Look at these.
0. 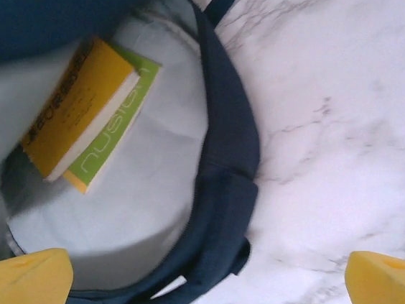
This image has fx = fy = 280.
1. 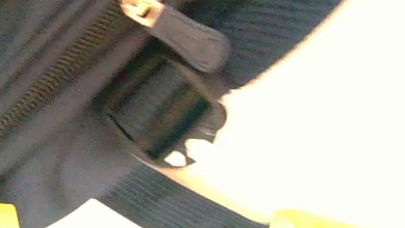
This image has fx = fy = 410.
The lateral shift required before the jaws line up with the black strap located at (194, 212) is 2cm to the right.
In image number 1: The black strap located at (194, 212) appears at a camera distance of 17cm.
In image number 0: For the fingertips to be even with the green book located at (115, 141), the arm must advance 19cm.
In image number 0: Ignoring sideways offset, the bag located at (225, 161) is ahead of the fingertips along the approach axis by 10cm.
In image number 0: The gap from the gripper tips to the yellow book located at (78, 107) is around 25cm.
